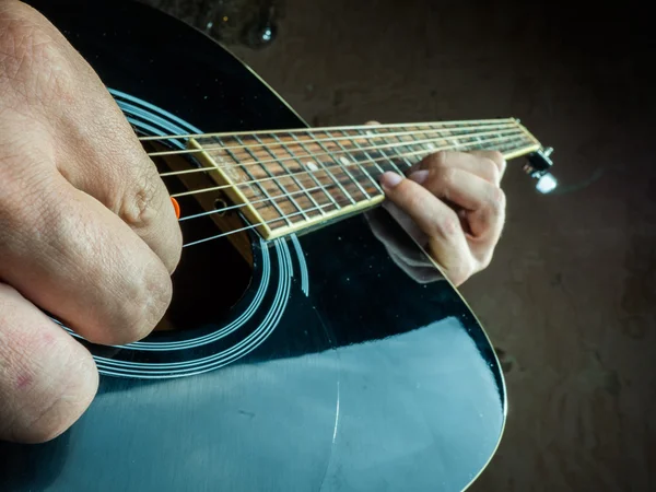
more distant of the tuning peg at (541,170) / the fretboard ... the tuning peg
width across the fretboard ... 6.1 cm
length estimate for the tuning peg at (541,170) ... 4.3 cm
